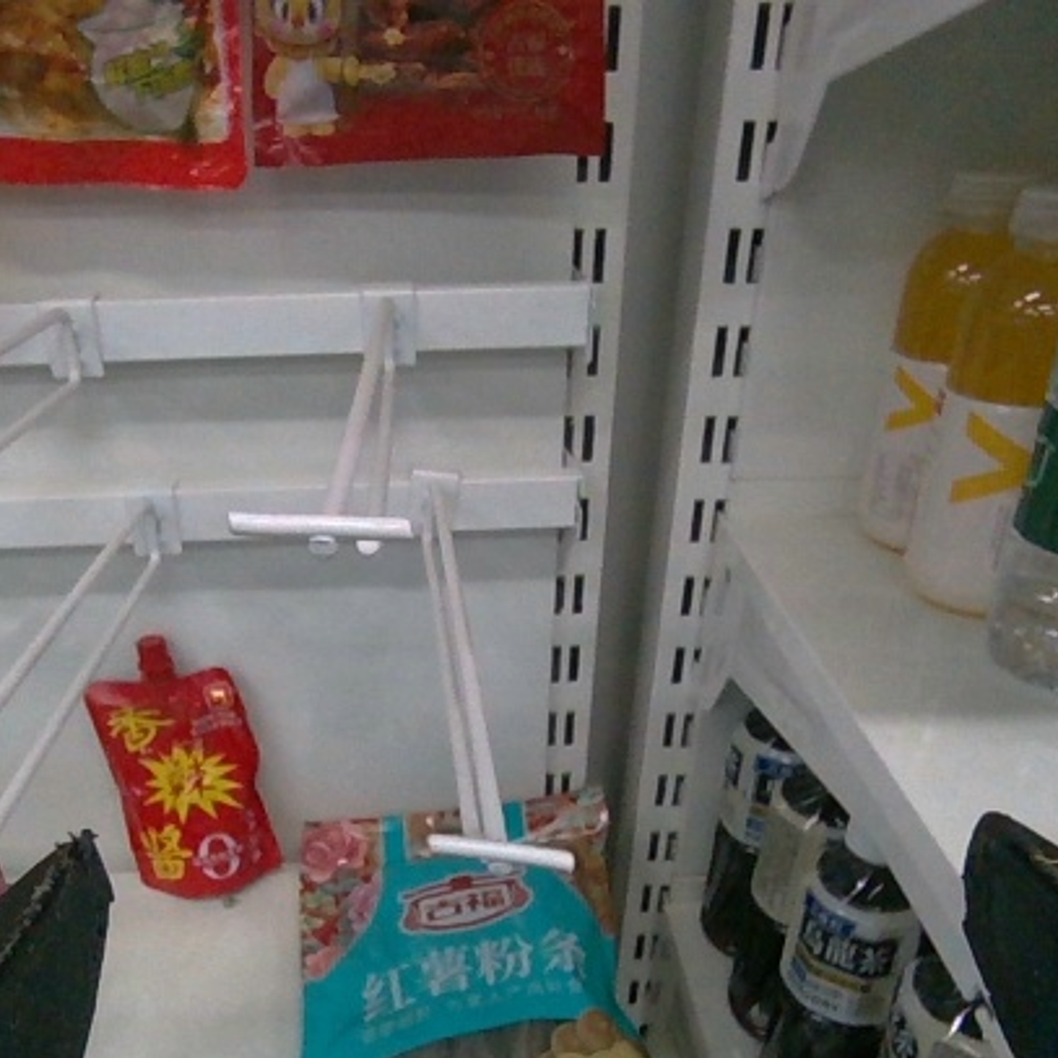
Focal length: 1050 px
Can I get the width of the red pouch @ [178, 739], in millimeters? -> ~90 millimeters
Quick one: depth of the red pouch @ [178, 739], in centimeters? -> ~63.5 centimeters
